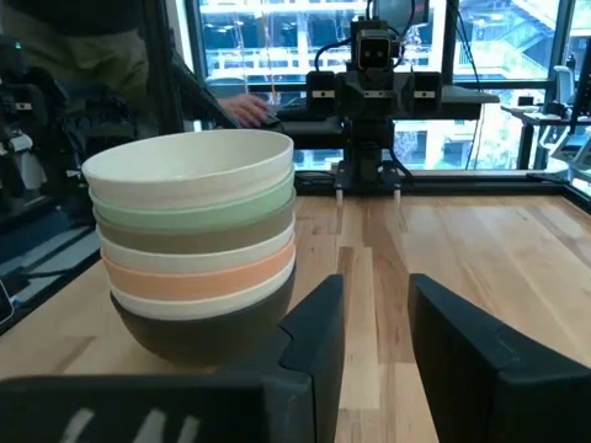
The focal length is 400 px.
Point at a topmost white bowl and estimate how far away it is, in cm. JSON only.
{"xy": [228, 172], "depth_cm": 24.7}
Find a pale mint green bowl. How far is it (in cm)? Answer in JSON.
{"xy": [230, 214], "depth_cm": 25.9}
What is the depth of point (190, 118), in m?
0.751
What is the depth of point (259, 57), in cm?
372.7
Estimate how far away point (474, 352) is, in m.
0.065
